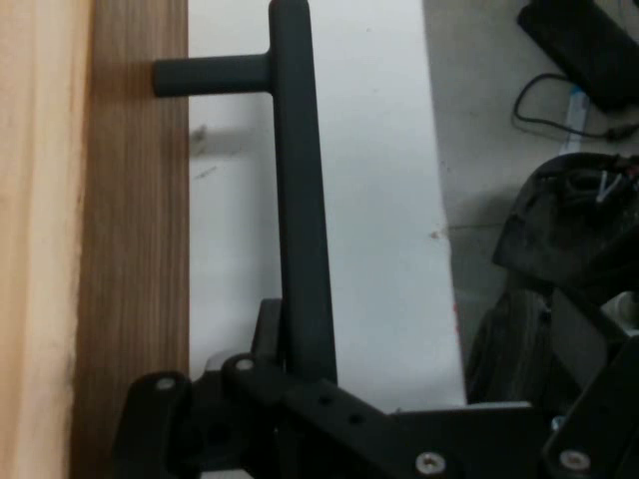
Distance of pixel column 190, row 65 from camera < 44 cm?
yes
Pixel column 199, row 232 and the black bar handle at column 300, row 220: which is further from the camera?
pixel column 199, row 232
Which one's further back, pixel column 448, row 89 or pixel column 616, row 448?
pixel column 448, row 89
closest to cam between pixel column 400, row 435 and pixel column 573, row 265?
pixel column 400, row 435
the depth at pixel column 614, row 411, in centimetres? Roughly is fine. Just the number.
10
